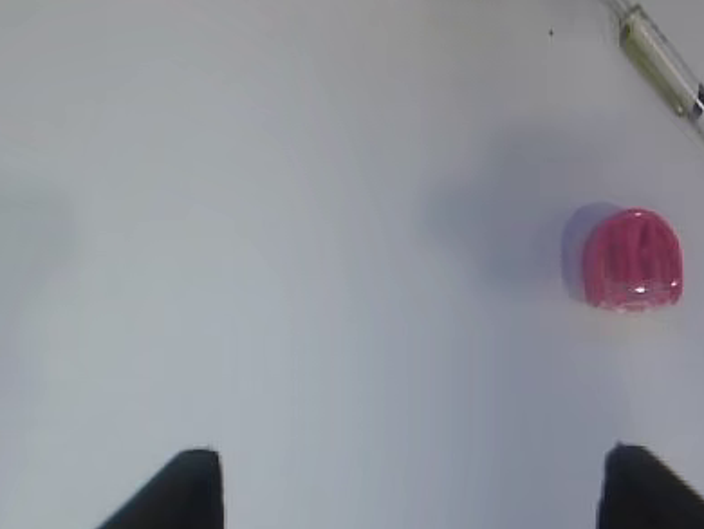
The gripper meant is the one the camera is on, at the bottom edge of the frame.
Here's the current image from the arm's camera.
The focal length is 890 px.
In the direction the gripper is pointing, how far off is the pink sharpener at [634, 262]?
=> 23.1 centimeters
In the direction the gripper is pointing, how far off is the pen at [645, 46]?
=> 28.4 centimeters
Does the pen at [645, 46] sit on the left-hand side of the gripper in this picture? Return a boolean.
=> false
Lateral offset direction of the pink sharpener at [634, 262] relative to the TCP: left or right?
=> right
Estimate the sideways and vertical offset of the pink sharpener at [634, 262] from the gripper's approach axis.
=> right: 9.1 centimeters, then down: 4.9 centimeters
